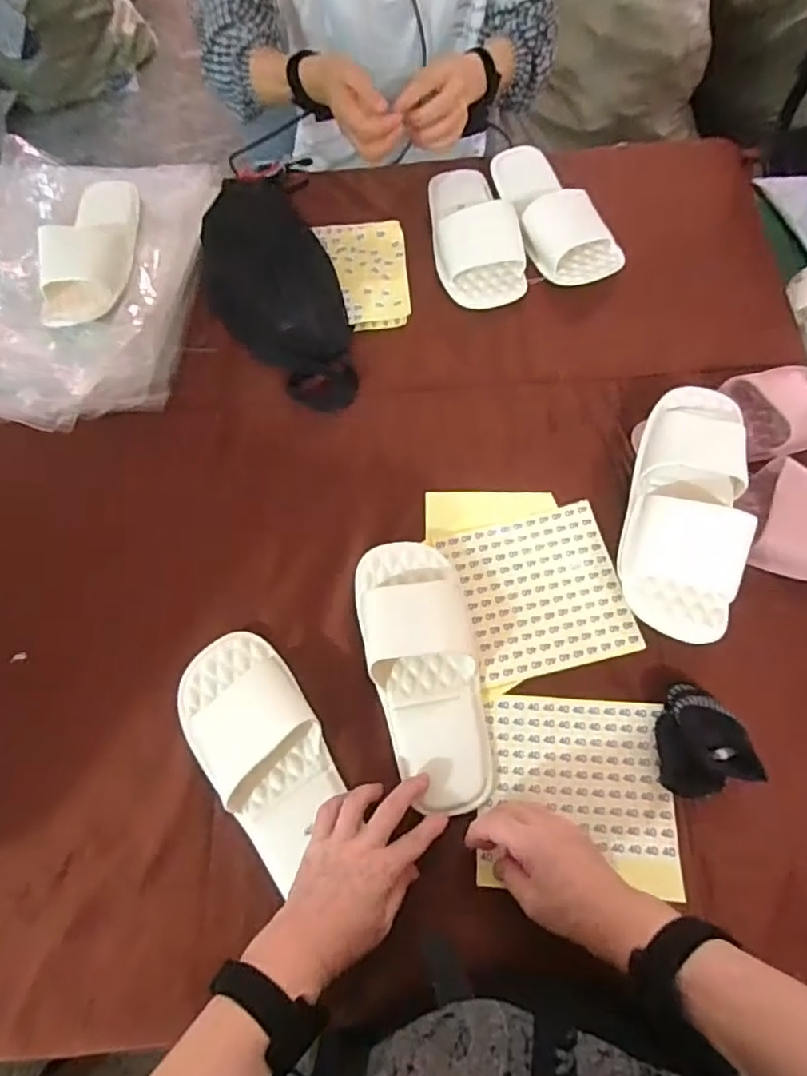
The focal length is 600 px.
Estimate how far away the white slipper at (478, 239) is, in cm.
74.9
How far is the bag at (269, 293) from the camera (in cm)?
70.3
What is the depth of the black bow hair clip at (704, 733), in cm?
52.2
